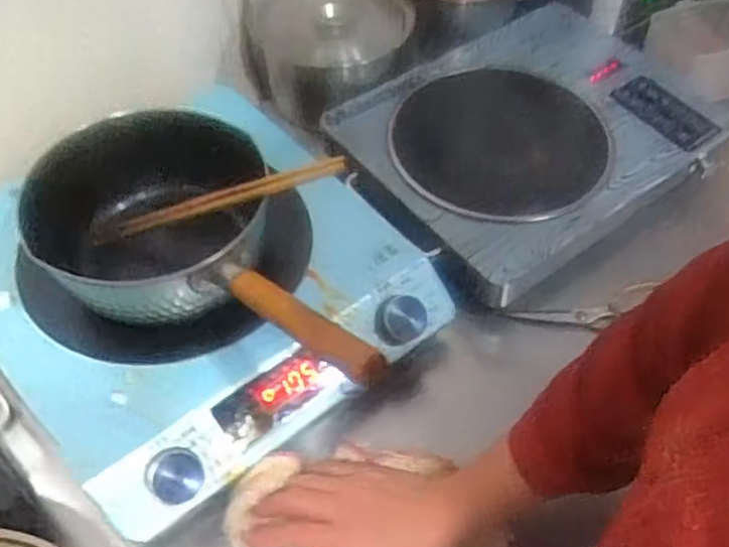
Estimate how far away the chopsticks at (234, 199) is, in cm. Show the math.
Opposite edges: (91, 234), (348, 163)
True size ≈ 21.2 cm
Apparent size = √((348 − 91)² + (234 − 163)²) = 267 px
Focal length ≈ 730 px
Depth = focal length × true size / apparent size = 730 × 21.2 / 267 = 58.0 cm
